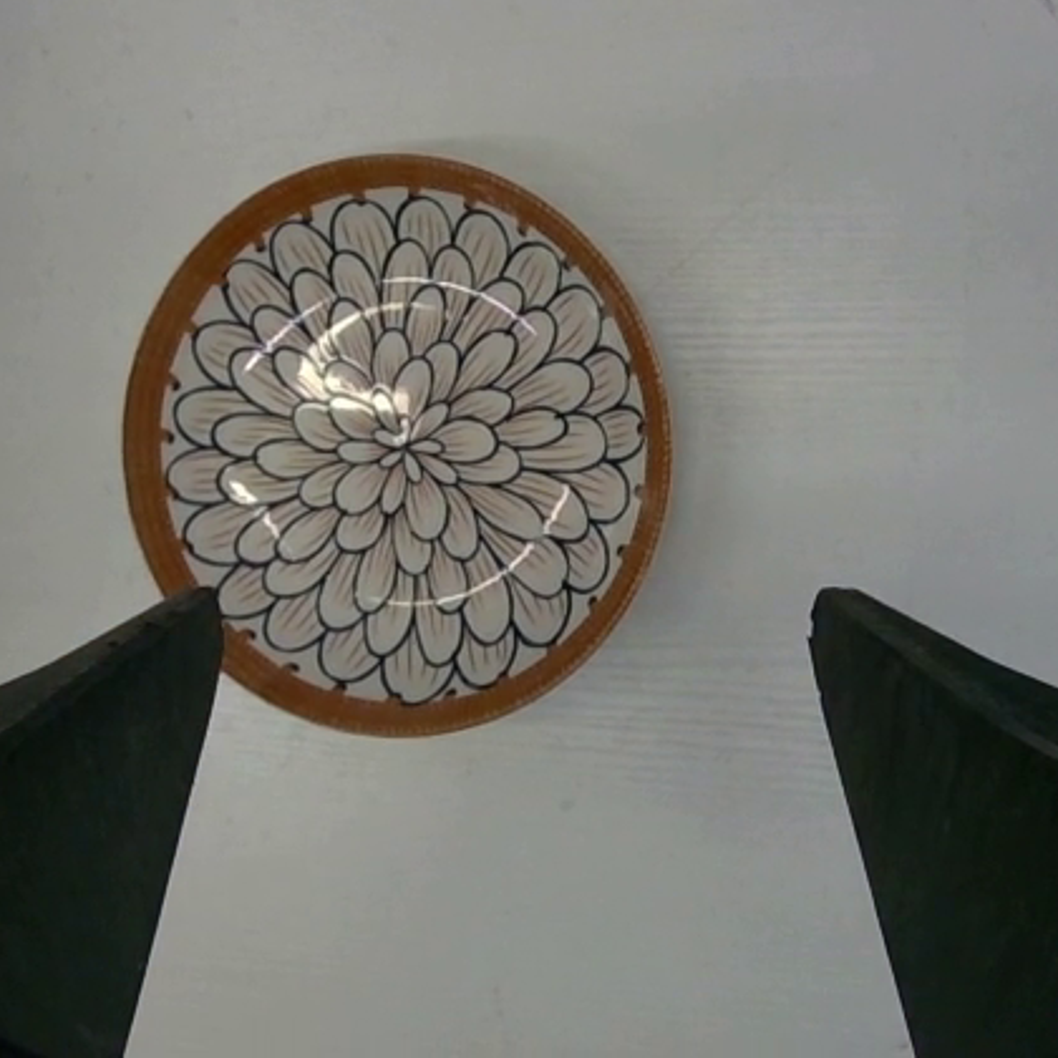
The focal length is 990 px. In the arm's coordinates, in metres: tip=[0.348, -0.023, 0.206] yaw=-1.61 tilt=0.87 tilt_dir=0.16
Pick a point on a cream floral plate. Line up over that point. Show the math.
Cream floral plate: at (396, 414)
Going straight down, the gripper lands at: (641, 533)
Gap right in the image ≈ -0.092 m
Gap up in the image ≈ 0.041 m
Image right, in the arm's axes = (cos(yaw), sin(yaw)) = (cos(-1.61), sin(-1.61)) = (-0.039, -0.999)
Image up, in the arm's axes = (-sin(yaw), cos(yaw)) = (0.999, -0.039)
Move = gap right · image right + gap up · image up = -0.092 · (-0.039, -0.999) + 0.041 · (0.999, -0.039) = (0.045, 0.090) m
New position = tip + move = (0.348, -0.023) + (0.045, 0.090) = (0.393, 0.067) m
Length of the move = √(0.045² + 0.090²) = 0.101 m
Already lined up (within 0.02 m)? 0.101 ≥ 0.02, so no
